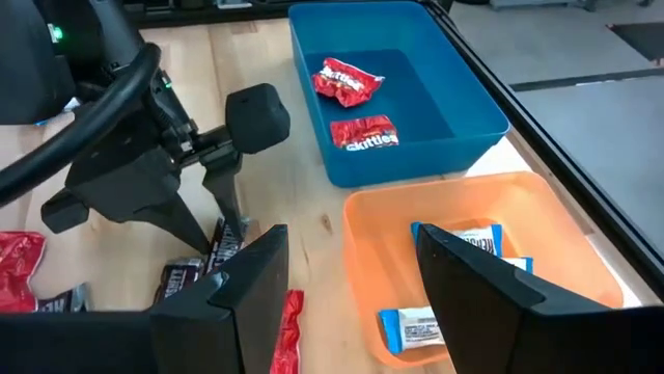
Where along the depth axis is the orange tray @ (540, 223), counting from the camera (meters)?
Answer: 0.299 meters
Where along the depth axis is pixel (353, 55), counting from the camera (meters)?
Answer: 0.485 meters
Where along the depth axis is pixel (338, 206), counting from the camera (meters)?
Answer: 0.335 meters
